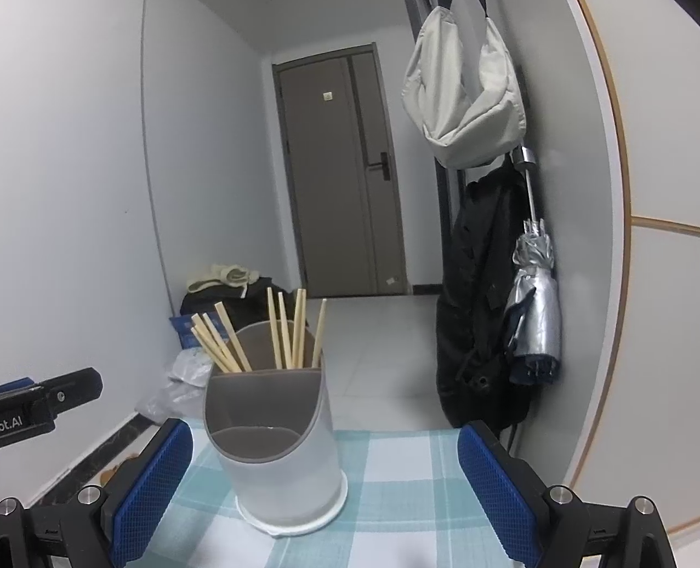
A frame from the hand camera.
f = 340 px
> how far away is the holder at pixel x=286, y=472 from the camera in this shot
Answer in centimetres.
I'd estimate 22.0 centimetres.
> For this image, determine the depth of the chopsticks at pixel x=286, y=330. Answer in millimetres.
Around 299 millimetres.
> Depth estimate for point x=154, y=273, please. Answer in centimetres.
Roughly 124.1 centimetres from the viewpoint.
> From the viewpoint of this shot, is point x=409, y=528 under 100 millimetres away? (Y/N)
N
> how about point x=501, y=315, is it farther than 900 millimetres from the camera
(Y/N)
N
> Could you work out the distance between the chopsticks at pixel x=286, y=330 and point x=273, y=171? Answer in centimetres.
My estimate is 243.2 centimetres.
